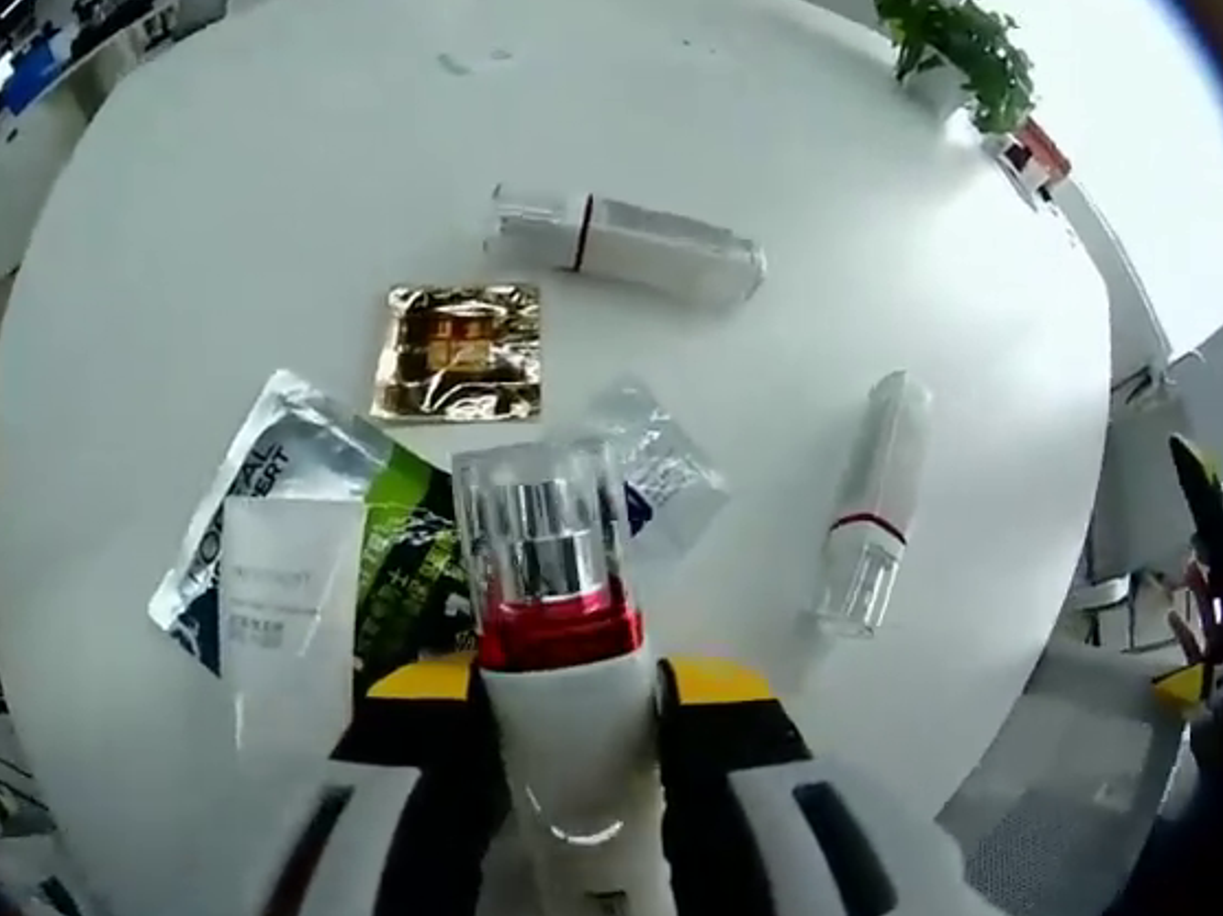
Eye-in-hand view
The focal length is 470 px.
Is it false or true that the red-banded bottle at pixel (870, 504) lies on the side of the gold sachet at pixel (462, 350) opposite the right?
False
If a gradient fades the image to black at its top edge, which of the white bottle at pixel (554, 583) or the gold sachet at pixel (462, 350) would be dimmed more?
The gold sachet
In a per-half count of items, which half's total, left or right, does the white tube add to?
Left
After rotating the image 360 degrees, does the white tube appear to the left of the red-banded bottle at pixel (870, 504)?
Yes
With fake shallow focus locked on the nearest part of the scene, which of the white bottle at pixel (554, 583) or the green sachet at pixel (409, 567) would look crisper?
The white bottle
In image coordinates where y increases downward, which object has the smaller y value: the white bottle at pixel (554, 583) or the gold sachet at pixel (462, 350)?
The gold sachet
